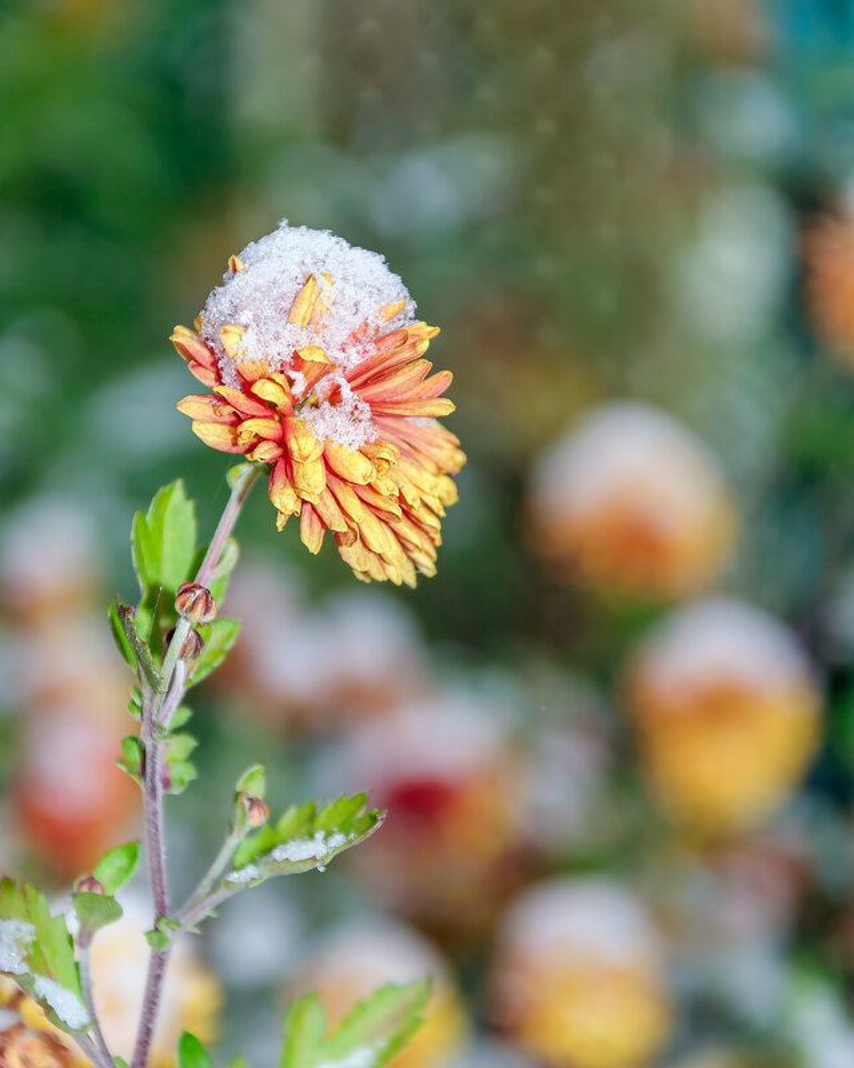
**What's the physical length of the chrysanthemum flower at pixel column 330, row 397, in cm? A rough figure will do. Leave out the unit.**
5

